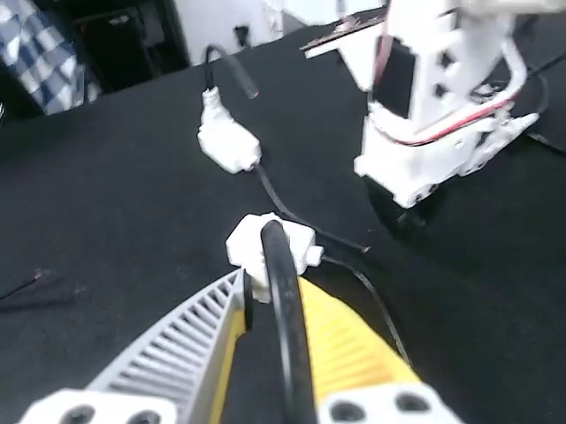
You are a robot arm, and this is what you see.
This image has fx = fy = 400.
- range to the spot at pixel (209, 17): 58.7in
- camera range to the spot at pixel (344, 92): 15.0in
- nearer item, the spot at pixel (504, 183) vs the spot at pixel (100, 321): the spot at pixel (100, 321)
